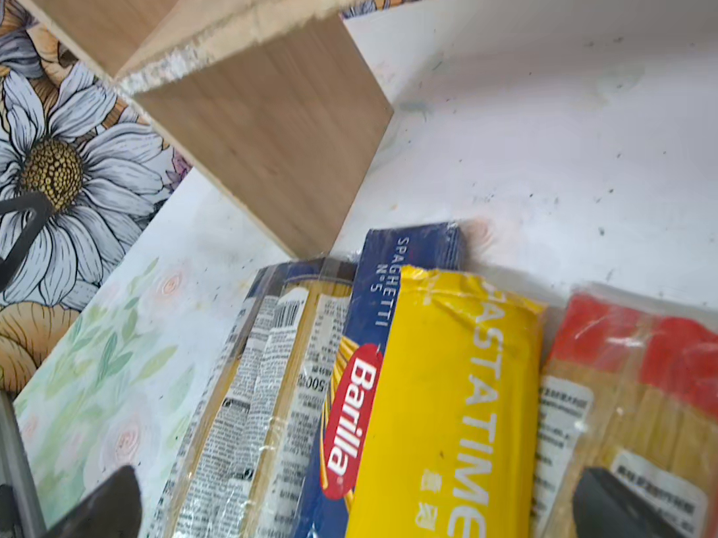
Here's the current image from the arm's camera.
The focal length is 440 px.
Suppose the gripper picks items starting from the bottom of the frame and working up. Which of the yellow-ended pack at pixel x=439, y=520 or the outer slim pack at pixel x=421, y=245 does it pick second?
the outer slim pack
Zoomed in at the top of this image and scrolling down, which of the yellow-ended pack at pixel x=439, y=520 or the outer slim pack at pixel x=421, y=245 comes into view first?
the outer slim pack
